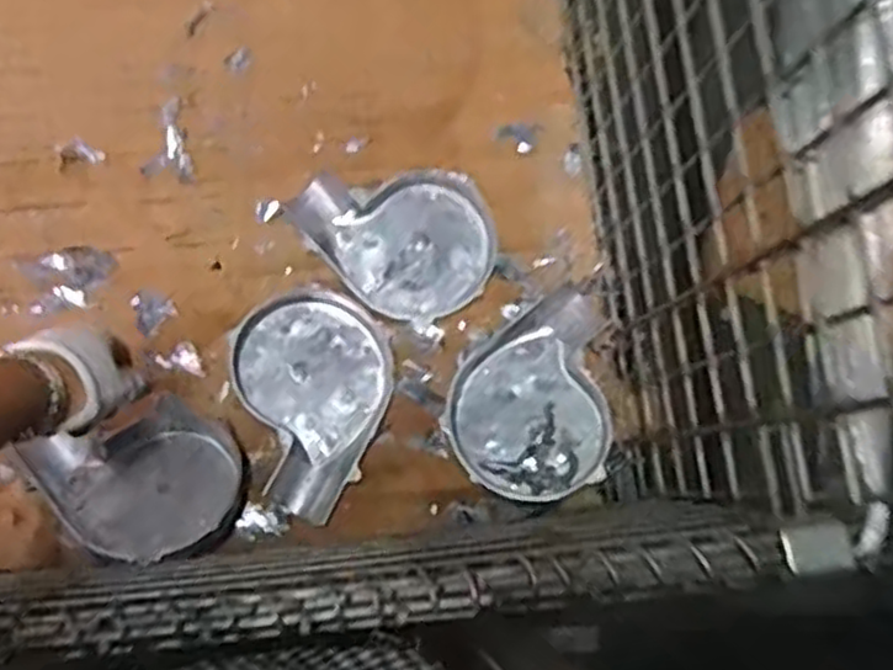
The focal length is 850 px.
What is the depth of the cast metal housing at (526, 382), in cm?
80.2
